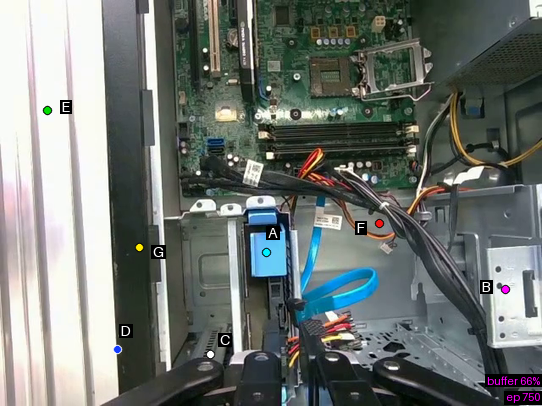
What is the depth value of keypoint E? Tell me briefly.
From the lens, keypoint E is about 35.0 cm away.
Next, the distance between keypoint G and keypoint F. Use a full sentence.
The distance of keypoint G from keypoint F is about 25.8 cm.
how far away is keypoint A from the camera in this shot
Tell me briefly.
The camera depth at keypoint A is 20.0 cm.
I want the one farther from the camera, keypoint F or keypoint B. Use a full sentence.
When keypoint F and keypoint B are compared by camera distance, the farther is keypoint F.
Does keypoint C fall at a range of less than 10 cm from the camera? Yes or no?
no
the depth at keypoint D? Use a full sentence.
Along the camera's viewing axis, keypoint D is 17.8 cm out.
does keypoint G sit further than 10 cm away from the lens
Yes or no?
yes
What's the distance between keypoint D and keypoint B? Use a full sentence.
The Euclidean distance from keypoint D to keypoint B measures 22.7 cm.
